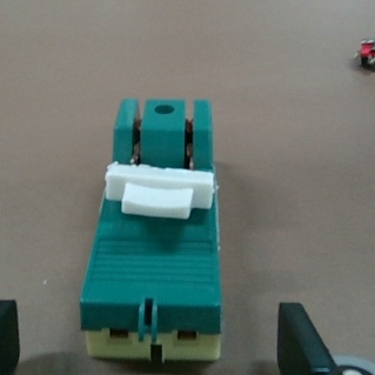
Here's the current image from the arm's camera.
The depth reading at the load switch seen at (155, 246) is 16 centimeters.
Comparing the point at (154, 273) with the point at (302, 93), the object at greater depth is the point at (302, 93).
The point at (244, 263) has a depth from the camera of 19 centimeters.
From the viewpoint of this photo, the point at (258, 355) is 16 centimeters away.
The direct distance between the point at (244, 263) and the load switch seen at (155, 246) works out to 5 centimeters.
